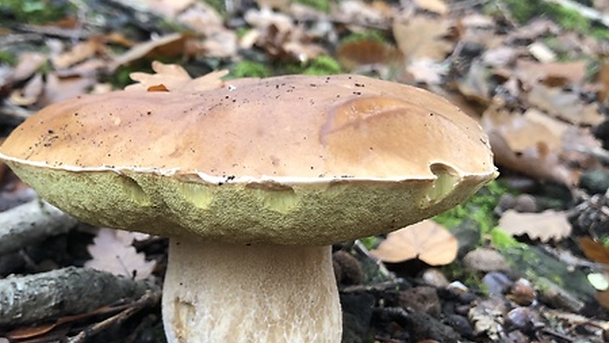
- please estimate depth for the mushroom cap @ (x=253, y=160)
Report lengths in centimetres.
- ~23.8 centimetres
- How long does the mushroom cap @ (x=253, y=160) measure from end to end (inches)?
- ~5.7 inches
